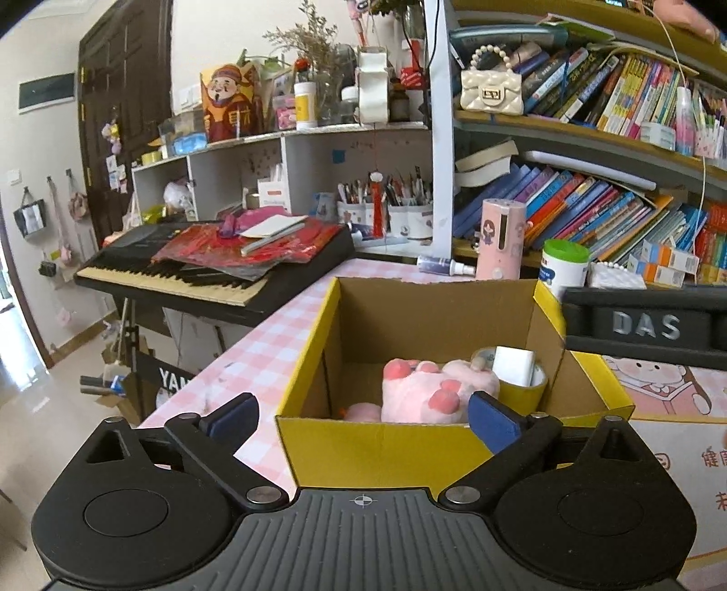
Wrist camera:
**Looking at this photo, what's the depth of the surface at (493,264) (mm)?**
576 millimetres.

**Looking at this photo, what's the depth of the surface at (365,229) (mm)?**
862 millimetres.

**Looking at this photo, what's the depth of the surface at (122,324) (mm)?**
1175 millimetres.

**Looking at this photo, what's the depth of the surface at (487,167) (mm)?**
615 millimetres.

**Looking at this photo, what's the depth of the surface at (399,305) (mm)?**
381 millimetres.

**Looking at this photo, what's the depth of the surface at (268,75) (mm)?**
865 millimetres.

